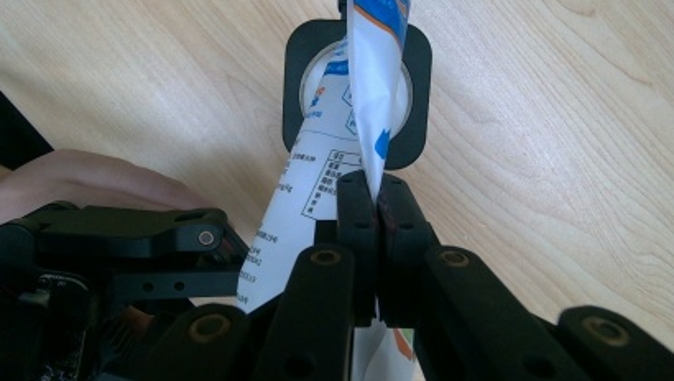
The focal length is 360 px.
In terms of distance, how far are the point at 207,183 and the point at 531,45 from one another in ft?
0.838

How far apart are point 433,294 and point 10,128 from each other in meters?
0.348

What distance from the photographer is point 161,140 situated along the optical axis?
26.8cm

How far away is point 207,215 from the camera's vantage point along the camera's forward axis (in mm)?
127

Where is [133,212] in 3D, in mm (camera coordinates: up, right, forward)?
(-8, -73, 129)

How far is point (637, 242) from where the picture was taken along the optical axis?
262mm

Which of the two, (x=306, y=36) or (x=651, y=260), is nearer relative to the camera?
(x=306, y=36)

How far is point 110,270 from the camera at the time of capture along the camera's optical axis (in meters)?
0.121

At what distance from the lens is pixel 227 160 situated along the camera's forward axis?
0.879ft

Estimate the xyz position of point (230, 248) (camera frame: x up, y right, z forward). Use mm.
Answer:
(-21, -38, 127)

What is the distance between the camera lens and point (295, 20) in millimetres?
255

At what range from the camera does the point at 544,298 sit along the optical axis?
269mm

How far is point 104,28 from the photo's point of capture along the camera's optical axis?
0.261 metres

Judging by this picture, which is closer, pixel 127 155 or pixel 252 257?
pixel 252 257

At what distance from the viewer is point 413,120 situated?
17.9 centimetres

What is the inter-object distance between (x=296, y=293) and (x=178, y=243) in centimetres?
7.5

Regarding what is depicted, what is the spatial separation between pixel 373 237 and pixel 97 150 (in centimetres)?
27.3

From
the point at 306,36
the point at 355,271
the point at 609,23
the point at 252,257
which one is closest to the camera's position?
the point at 355,271

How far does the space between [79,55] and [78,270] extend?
0.222 meters

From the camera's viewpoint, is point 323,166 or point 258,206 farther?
point 258,206

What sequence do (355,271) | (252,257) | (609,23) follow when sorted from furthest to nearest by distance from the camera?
(609,23) → (252,257) → (355,271)

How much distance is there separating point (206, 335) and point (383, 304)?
1.71 inches

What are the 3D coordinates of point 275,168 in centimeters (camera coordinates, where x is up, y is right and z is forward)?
(1.7, -4.6, 26.7)
